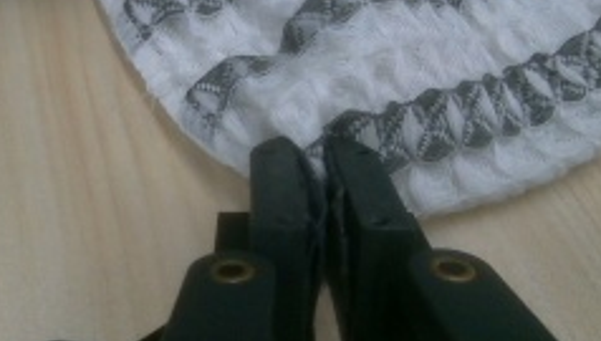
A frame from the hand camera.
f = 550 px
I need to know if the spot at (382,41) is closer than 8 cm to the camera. no
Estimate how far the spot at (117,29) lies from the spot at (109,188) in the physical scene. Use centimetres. 4.0 cm
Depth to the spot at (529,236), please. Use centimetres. 12.2 cm
